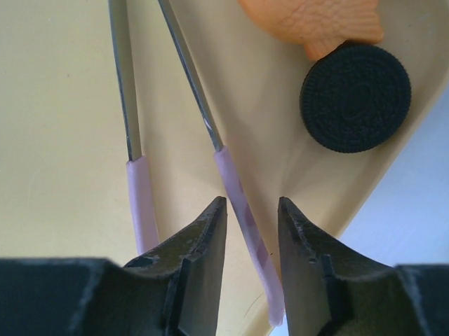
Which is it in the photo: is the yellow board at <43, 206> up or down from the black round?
down
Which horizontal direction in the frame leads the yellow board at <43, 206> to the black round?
right
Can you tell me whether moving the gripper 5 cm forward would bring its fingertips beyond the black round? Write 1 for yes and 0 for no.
1
